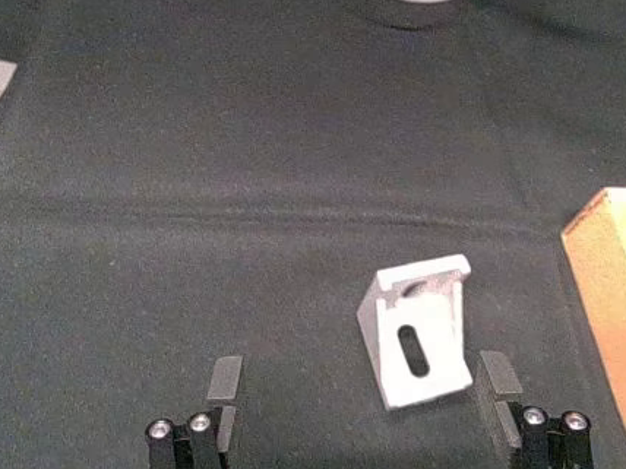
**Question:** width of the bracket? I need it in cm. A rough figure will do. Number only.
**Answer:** 4

